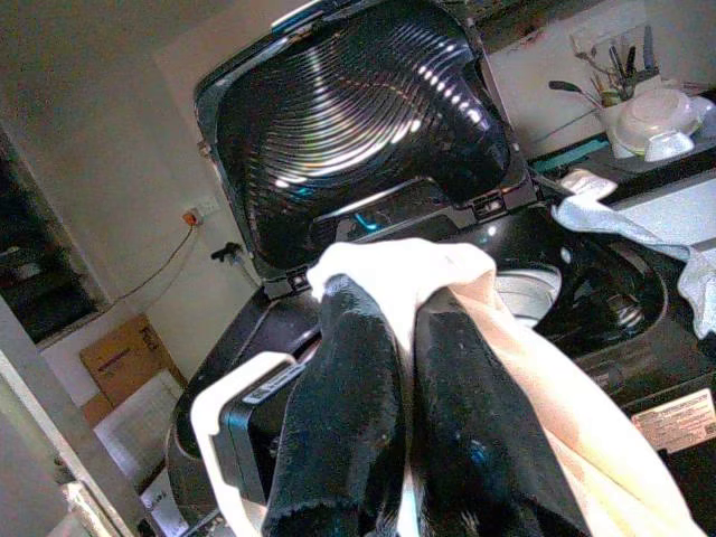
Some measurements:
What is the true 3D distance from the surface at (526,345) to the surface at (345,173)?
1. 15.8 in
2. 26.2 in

2

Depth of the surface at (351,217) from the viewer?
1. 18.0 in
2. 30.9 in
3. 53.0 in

2

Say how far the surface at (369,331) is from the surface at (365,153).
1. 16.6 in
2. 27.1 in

2

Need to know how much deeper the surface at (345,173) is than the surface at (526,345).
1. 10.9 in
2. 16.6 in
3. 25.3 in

3

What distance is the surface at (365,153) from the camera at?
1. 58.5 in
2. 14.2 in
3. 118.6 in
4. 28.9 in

4

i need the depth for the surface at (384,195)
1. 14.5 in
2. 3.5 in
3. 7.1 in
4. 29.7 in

4

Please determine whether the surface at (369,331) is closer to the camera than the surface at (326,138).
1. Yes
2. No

1

